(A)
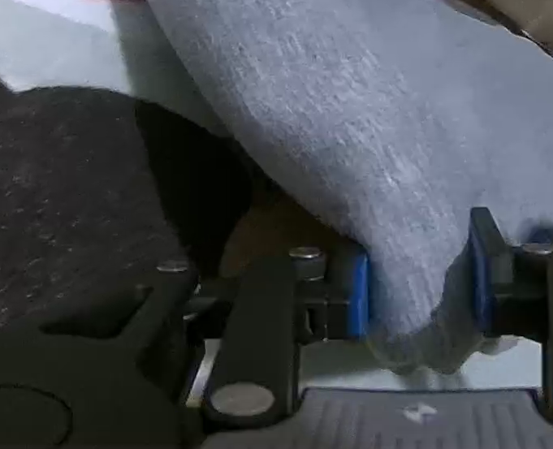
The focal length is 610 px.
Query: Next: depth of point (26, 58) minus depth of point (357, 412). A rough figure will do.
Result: Depth difference is 14 centimeters.
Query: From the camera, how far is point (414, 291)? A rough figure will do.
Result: The camera is 13 centimeters from point (414, 291).
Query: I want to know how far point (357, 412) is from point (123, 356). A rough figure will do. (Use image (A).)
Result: The distance is about 3 centimeters.
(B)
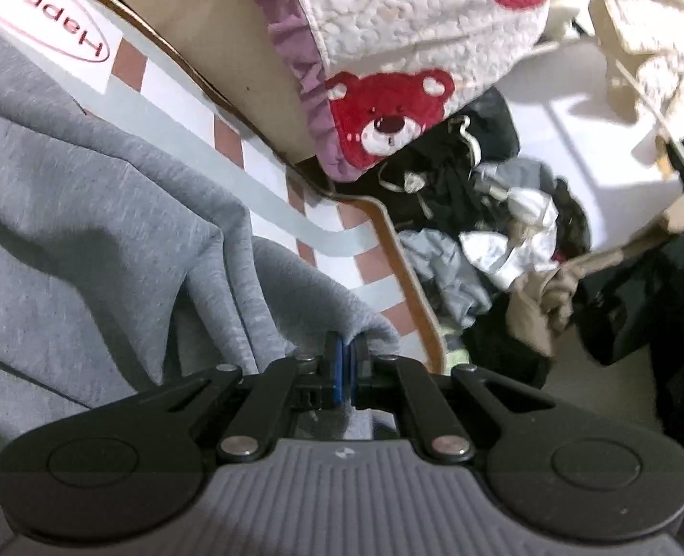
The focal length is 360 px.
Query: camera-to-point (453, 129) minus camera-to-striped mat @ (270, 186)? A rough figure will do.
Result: It's 11 centimeters deeper.
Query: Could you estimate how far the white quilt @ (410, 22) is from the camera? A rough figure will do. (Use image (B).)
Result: That's 37 centimeters.
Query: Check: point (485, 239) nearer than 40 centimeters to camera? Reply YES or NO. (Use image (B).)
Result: NO
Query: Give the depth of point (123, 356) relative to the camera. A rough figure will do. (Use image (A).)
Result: 8 centimeters from the camera.
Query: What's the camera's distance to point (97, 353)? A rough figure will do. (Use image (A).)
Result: 8 centimeters.
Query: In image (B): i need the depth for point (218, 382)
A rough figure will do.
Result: Point (218, 382) sits about 9 centimeters away.
